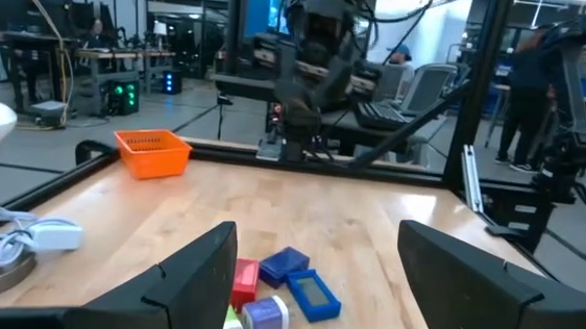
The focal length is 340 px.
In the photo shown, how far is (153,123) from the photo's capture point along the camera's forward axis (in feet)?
13.177

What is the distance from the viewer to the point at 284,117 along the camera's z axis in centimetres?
74.4

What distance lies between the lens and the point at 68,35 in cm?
390.9

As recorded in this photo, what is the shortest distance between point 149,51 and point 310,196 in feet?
15.765

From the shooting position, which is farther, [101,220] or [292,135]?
[292,135]

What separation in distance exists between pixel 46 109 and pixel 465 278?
4.630 metres

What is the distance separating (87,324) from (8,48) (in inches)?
192.03

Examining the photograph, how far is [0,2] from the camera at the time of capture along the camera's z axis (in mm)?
3432

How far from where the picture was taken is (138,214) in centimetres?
49.5

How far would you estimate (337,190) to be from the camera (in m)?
0.695

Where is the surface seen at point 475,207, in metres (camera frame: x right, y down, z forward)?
(0.364, 0.087, 0.675)

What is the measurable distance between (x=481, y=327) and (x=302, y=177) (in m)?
0.670

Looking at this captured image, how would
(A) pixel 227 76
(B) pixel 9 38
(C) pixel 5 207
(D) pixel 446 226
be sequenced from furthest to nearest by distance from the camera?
1. (B) pixel 9 38
2. (A) pixel 227 76
3. (D) pixel 446 226
4. (C) pixel 5 207

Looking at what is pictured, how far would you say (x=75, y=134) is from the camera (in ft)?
12.116

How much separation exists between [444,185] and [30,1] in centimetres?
462.6

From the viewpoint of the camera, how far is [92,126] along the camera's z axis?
4018 millimetres

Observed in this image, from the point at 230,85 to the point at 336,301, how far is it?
3.422 feet

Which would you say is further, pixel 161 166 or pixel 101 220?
pixel 161 166

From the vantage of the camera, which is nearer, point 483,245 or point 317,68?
point 317,68

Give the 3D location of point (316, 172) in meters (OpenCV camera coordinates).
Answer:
(0.053, 0.018, 0.772)

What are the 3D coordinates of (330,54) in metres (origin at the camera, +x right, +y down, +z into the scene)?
(0.050, -0.149, 0.462)

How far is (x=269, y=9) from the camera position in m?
1.204

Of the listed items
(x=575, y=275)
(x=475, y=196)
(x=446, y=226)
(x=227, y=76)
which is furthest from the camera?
(x=575, y=275)
